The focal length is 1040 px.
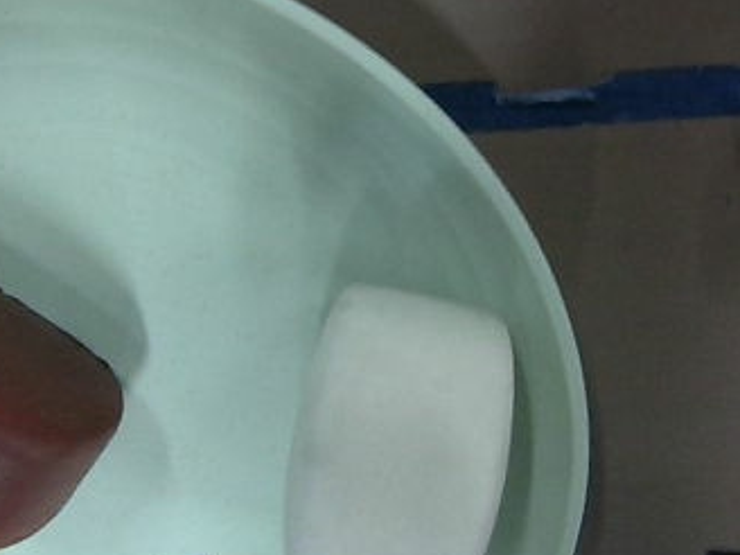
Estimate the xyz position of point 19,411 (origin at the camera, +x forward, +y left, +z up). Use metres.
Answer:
(0.183, 0.061, -0.023)

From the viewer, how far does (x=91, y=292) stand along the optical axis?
8.23 inches

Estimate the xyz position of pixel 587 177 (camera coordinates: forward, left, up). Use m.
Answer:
(0.200, -0.042, 0.019)

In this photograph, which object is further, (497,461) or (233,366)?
(233,366)

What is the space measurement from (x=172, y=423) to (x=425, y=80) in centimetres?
8.9

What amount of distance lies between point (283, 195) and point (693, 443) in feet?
0.335

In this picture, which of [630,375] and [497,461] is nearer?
[497,461]

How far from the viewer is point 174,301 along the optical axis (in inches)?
8.24

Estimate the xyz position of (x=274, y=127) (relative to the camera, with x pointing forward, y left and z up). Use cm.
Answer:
(19.1, 1.8, 2.8)

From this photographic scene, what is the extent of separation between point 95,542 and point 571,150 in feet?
0.437

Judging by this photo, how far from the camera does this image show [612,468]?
0.226 meters

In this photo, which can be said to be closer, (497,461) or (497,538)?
(497,461)

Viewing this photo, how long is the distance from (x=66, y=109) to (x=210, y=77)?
29 mm

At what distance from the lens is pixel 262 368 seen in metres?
0.215

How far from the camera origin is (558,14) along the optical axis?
18.8cm

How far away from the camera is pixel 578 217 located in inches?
8.01

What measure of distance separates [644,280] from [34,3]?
0.413 feet

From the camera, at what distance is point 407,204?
192 millimetres

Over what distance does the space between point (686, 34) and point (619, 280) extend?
0.164 ft

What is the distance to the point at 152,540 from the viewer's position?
232 mm

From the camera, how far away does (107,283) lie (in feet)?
0.682
